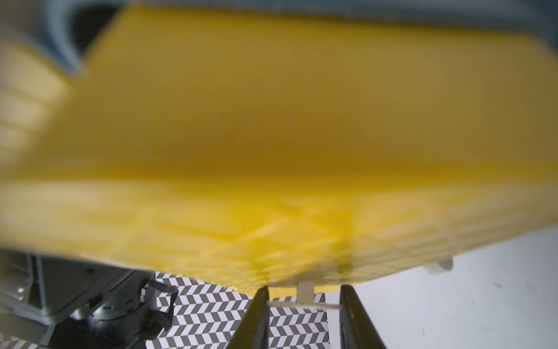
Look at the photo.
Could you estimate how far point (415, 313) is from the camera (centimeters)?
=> Close to 17.3 cm.
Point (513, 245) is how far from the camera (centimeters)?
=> 10.3 cm, roughly.
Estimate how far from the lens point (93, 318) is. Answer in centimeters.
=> I'd estimate 18.4 cm.
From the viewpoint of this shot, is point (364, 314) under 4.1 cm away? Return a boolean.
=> False
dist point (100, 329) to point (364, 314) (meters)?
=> It's about 0.261 m.
